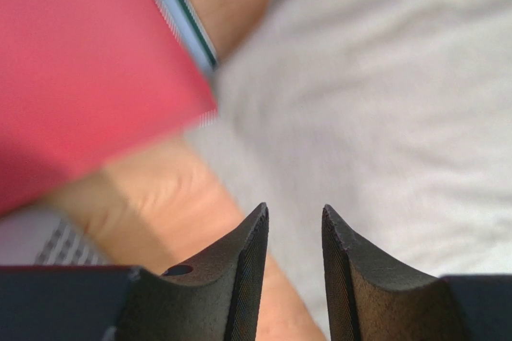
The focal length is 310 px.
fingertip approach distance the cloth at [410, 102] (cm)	12
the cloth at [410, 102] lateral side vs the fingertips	right
